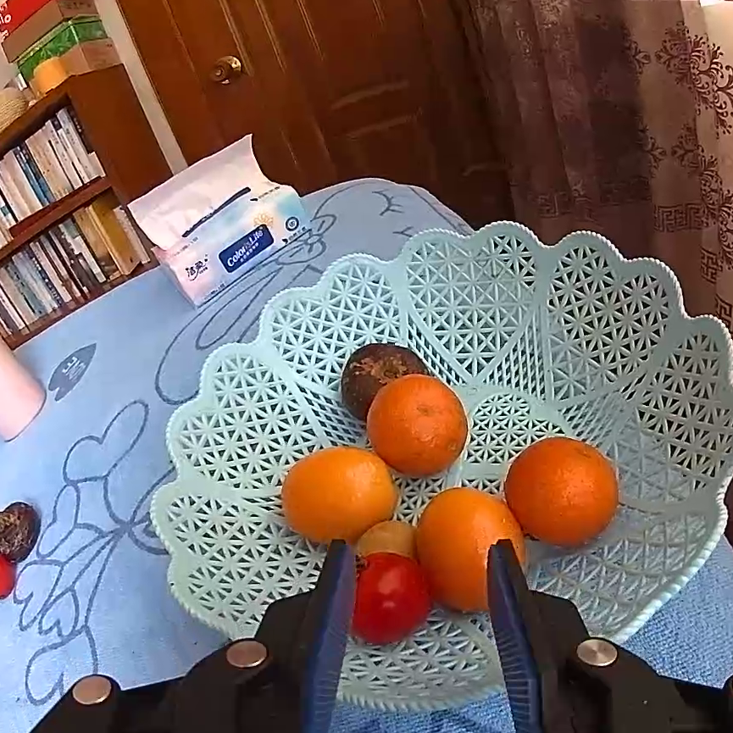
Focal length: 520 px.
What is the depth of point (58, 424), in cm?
34.3
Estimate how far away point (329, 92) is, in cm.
102.7
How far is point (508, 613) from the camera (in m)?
0.092
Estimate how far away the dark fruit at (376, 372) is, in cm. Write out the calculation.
Physical span ~ 3.7 cm
Edge pixels: (342, 397), (409, 349)
Span in the image = sqrt((409 - 342)**2 + (397 - 349)**2) = 82 px
Distance from the camera = focal length * physical span / span in the image = 520 * 3.7 / 82 = 23.5 cm
